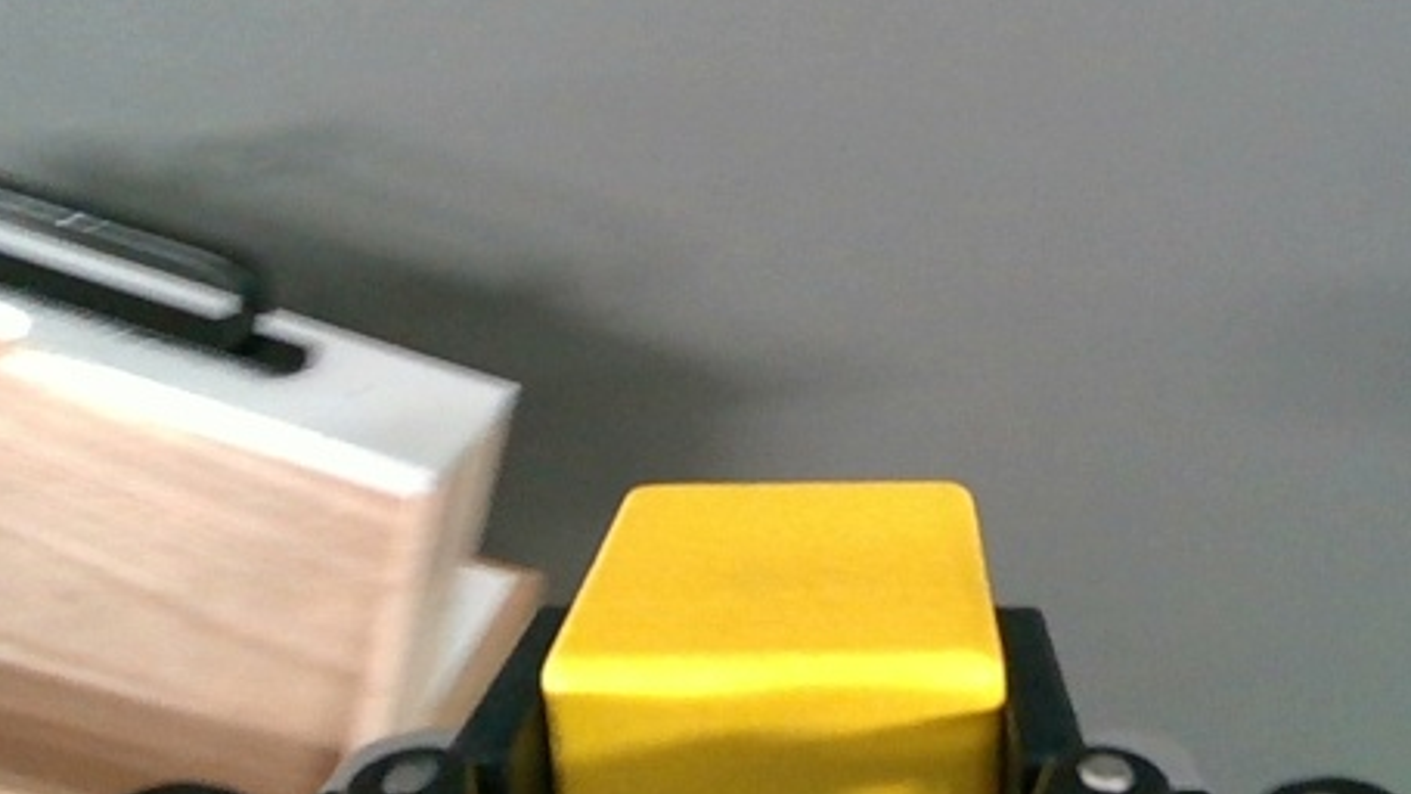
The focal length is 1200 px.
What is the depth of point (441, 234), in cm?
54.1
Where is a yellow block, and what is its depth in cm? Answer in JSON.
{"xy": [776, 674], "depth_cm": 12.4}
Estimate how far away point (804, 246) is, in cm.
53.4
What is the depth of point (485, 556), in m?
0.59
